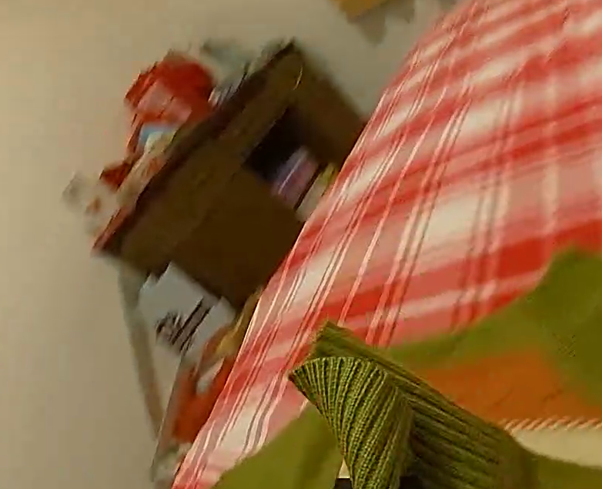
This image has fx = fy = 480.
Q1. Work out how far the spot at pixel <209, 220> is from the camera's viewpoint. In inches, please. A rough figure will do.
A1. 61 in or so.

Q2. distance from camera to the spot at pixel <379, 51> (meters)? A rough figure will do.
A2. The camera is 2.04 m from the spot at pixel <379, 51>.

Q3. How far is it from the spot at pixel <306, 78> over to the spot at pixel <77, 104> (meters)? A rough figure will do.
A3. Roughly 1.05 m in a straight line.

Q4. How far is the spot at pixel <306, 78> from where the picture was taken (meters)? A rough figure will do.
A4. That's 2.09 m.

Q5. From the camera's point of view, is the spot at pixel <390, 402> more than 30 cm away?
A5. nope

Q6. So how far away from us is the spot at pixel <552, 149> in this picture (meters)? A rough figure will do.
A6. Around 0.35 m.

